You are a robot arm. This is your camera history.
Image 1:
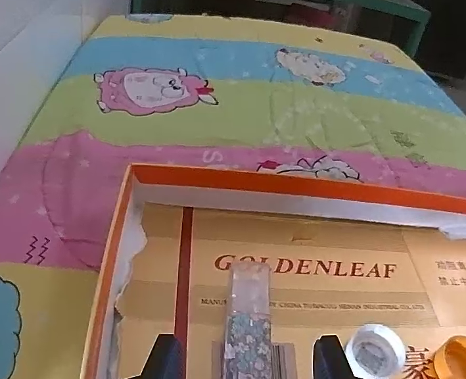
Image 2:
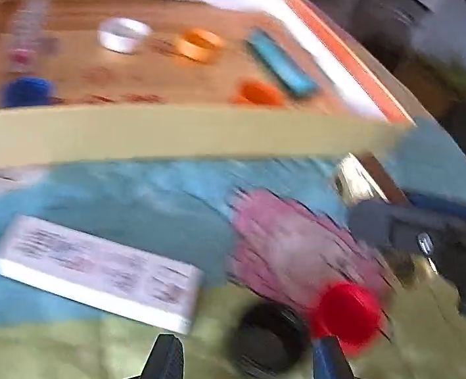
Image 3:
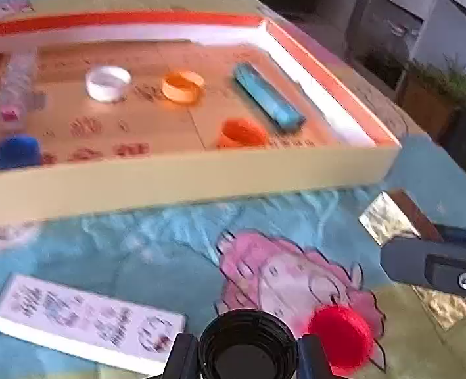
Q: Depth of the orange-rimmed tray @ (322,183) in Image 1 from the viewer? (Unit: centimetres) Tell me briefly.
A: The depth is 24.9 cm.
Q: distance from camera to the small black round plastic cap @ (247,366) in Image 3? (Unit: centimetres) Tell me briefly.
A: Close to 11.5 cm.
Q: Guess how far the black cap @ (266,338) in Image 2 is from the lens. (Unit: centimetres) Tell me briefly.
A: The depth is 14.1 cm.
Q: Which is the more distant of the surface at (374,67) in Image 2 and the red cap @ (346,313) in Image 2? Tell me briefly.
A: That's the surface at (374,67) in Image 2.
